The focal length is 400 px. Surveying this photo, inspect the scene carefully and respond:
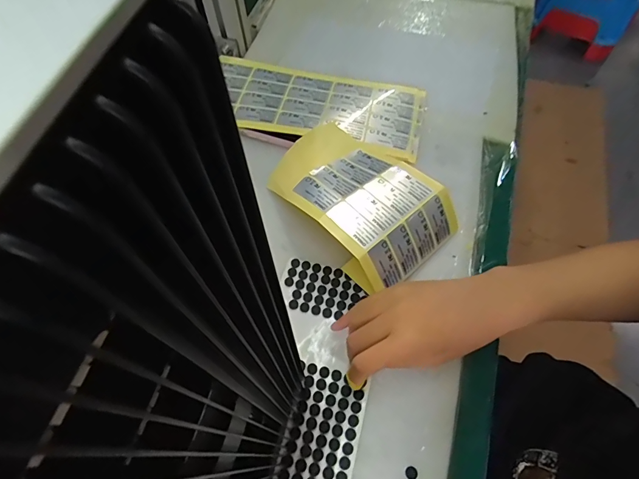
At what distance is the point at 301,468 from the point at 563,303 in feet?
0.881

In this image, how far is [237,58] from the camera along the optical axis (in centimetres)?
55.4

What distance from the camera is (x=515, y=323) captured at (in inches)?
13.27

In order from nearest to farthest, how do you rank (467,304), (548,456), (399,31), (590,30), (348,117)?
(467,304) < (548,456) < (348,117) < (399,31) < (590,30)

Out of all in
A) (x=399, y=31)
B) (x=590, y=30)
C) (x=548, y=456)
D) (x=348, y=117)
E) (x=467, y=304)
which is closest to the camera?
(x=467, y=304)

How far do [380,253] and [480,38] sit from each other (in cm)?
42.7

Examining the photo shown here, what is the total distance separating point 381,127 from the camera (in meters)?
0.498

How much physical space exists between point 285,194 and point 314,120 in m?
0.127

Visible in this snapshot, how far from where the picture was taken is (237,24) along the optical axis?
0.542 meters

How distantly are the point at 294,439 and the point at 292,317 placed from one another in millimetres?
107

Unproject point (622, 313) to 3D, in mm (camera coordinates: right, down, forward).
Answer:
(276, 68, 360)

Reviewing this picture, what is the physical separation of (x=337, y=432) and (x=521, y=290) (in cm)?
20.2

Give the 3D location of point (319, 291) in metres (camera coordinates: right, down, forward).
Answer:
(0.000, 0.053, 0.401)

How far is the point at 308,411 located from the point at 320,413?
0.010 meters

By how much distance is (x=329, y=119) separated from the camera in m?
0.493

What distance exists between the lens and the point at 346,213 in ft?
1.267

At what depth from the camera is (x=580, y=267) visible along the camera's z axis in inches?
13.92

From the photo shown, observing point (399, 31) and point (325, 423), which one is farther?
point (399, 31)

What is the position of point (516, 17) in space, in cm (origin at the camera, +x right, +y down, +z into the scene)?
(31.2, -35.2, 62.6)

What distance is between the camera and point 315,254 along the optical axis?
0.420 m

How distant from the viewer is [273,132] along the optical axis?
484 mm

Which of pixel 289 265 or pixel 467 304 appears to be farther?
pixel 289 265

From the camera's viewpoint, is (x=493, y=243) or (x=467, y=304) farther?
(x=493, y=243)
